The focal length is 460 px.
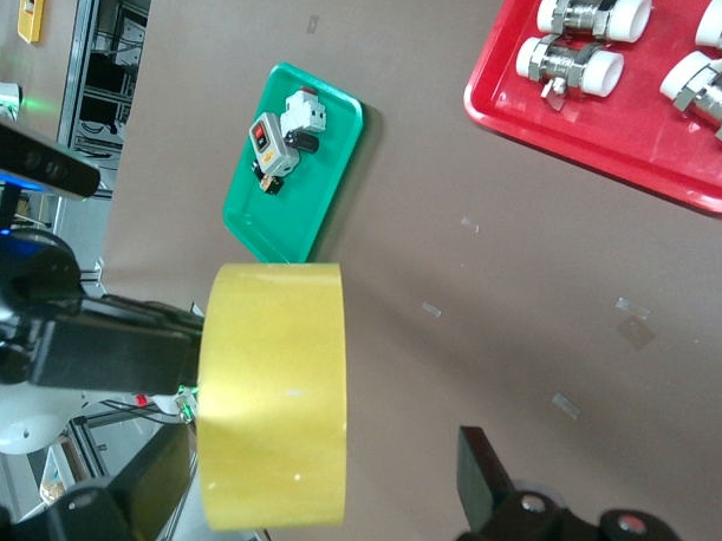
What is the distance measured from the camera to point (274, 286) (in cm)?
15.8

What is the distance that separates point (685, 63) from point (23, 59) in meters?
2.707

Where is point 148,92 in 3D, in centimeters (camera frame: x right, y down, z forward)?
(-58.2, -48.7, 123.9)

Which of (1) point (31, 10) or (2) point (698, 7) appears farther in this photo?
(1) point (31, 10)

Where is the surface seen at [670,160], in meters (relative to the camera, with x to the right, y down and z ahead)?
(0.304, -0.108, 0.446)

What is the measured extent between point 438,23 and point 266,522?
0.658 m

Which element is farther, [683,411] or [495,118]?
[495,118]

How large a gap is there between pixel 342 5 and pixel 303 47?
4.09 inches

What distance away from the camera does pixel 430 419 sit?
0.637 metres

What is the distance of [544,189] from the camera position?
1.754ft

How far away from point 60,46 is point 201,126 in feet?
4.039

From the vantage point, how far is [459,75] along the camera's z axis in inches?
23.97

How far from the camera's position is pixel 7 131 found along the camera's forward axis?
8.61 inches

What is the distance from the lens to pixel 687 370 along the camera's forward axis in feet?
1.452

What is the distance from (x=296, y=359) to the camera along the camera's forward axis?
14.1cm

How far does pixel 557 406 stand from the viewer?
1.718 feet

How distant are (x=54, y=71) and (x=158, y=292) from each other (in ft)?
4.227

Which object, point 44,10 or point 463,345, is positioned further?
point 44,10

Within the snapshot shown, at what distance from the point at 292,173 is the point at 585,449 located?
618 millimetres

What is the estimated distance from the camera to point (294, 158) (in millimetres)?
786

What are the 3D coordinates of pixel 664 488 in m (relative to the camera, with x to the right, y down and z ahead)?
(0.303, 0.218, 0.454)

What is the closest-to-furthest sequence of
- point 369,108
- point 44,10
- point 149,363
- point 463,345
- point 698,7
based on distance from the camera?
point 149,363 → point 698,7 → point 463,345 → point 369,108 → point 44,10

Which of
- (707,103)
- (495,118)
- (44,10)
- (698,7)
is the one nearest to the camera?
(707,103)
